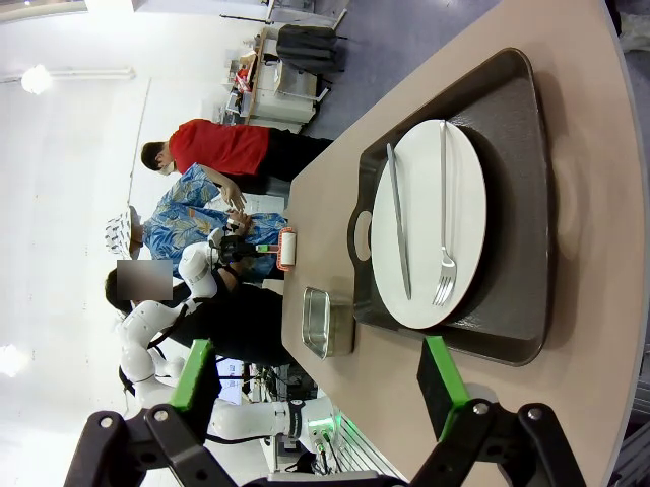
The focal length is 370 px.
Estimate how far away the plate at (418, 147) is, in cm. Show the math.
Actual size ≈ 20.9 cm
Opposite edges: (411, 326), (439, 157)
Apparent size = sqrt((439 - 411)^2 + (326 - 157)^2) = 171 px
Distance = focal length * actual size / apparent size = 370 * 20.9 / 171 = 45.2 cm
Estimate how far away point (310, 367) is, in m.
0.922
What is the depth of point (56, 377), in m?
3.757
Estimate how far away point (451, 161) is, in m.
0.390
